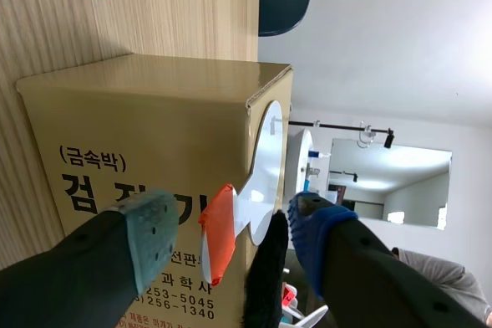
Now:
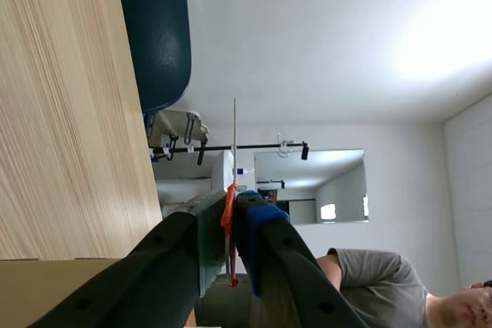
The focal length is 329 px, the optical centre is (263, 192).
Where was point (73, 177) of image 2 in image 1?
[204, 49]
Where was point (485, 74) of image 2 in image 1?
out of view
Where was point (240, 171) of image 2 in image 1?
[315, 155]
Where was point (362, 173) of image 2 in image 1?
[445, 182]
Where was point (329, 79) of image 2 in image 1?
[430, 68]
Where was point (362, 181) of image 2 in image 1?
[442, 191]
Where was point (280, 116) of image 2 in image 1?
[367, 104]
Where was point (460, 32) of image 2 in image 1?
out of view
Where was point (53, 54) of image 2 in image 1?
out of view
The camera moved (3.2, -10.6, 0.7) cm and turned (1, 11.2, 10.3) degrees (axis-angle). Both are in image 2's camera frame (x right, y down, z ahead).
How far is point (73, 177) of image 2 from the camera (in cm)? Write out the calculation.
In image 1: (204, 49)
Lens distortion: small
Without the rotation = (204, 49) rotated by (-1, -11.2, -10.3) degrees = (109, 66)
Parallax in y = 66 - 177 = -111 px
Pixels from centre = 66 - 192 = -126 px
Depth = (focal length * move down - pixels from centre * move ahead) / parallax = (329 * (-10.6) - (-126) * 0.7) / (-111) = (-3487.4 - (-88.2)) / (-111) = -3399.2 / (-111) = 30.6 cm
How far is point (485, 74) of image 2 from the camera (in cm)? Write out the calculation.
In image 1: out of view, so can't triangulate
Estimated depth: about 181.3 cm
